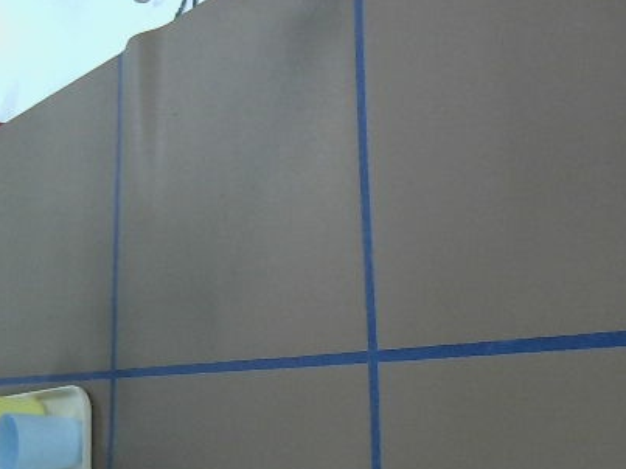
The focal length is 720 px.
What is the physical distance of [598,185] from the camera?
1.491ft

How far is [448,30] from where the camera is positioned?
1.850 ft

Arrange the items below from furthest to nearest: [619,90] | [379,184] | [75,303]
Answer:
[75,303]
[379,184]
[619,90]

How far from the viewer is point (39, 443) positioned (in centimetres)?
81.9

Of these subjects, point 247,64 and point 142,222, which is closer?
point 247,64

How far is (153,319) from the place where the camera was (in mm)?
801

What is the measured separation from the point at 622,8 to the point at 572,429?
27.4 cm

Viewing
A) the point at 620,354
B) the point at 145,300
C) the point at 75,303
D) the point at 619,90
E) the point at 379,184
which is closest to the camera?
the point at 620,354

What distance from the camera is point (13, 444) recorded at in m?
0.838

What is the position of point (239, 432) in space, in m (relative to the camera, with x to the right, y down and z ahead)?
(-0.068, 0.186, 0.669)

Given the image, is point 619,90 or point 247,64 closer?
point 619,90

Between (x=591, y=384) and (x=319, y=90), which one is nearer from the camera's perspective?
(x=591, y=384)

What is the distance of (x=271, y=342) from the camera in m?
0.658

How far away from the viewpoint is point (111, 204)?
90.2 centimetres

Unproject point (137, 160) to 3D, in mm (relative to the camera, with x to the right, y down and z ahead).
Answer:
(-205, -86, 870)

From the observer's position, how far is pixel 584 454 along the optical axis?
0.433 m

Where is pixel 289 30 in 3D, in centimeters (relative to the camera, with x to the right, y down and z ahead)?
(-2.1, -19.5, 70.3)

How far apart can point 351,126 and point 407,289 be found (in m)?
0.158

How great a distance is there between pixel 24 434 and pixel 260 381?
0.322 m

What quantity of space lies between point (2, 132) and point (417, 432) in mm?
911

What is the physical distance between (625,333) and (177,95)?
0.567 meters

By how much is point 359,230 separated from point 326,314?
0.078 meters

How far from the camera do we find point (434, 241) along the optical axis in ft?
1.781
